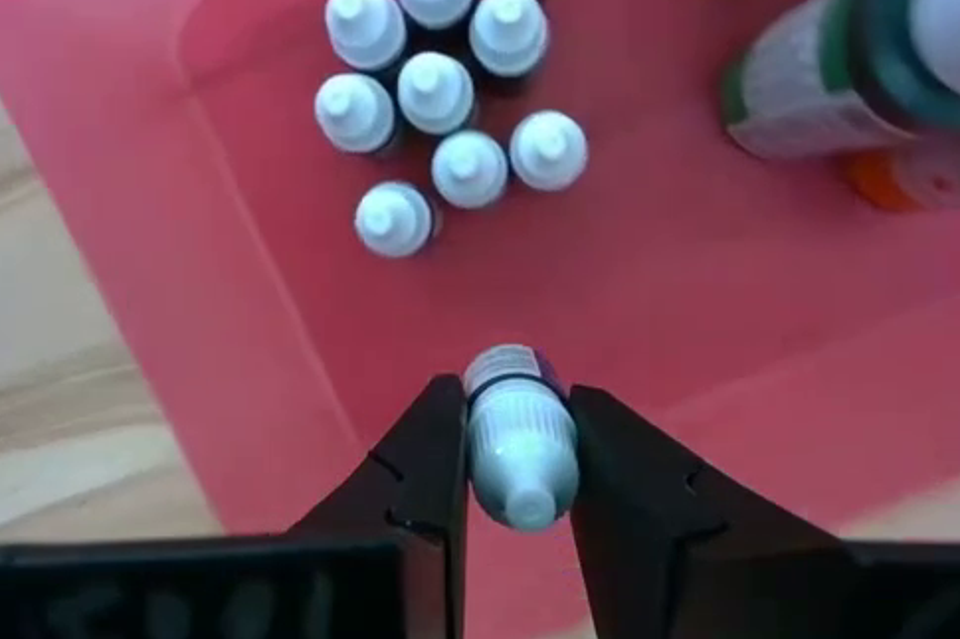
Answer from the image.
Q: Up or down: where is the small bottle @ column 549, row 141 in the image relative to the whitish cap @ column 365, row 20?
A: Down.
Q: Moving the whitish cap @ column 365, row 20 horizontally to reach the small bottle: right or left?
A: Right.
